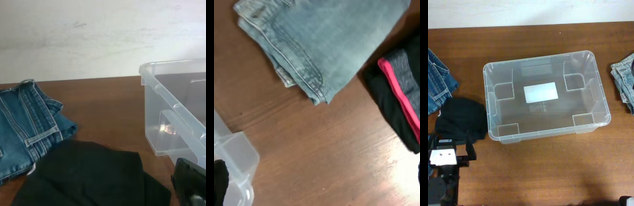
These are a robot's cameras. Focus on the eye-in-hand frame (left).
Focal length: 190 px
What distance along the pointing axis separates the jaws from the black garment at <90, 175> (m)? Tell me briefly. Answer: Roughly 0.111 meters ahead of the tips.
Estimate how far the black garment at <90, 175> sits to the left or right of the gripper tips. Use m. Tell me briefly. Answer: Roughly 0.008 meters right for the black garment at <90, 175>.
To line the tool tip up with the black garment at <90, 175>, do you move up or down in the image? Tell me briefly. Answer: Down.
